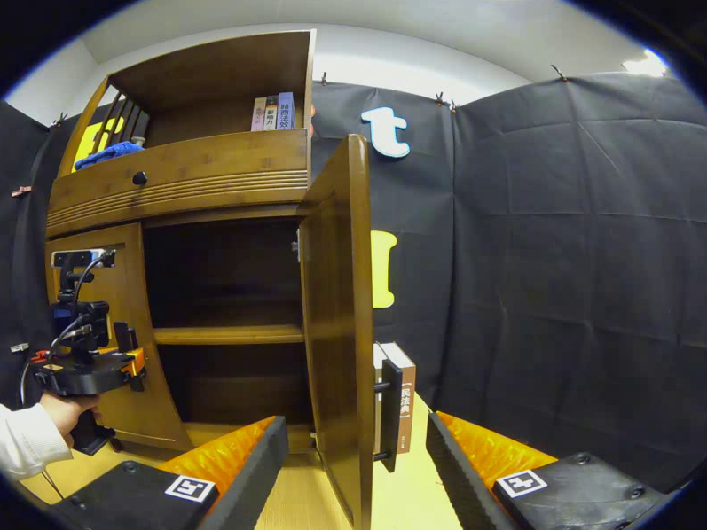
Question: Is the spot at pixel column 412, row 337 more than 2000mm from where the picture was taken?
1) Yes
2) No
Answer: 2

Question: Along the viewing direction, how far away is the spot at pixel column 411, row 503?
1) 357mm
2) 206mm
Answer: 1

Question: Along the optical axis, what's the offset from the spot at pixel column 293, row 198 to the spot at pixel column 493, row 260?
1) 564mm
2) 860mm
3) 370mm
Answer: 1

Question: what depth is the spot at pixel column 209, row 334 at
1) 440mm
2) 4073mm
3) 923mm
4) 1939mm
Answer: 1

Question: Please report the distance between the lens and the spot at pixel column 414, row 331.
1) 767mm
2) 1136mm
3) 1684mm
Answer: 2

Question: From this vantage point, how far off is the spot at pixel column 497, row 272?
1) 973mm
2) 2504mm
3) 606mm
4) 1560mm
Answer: 1

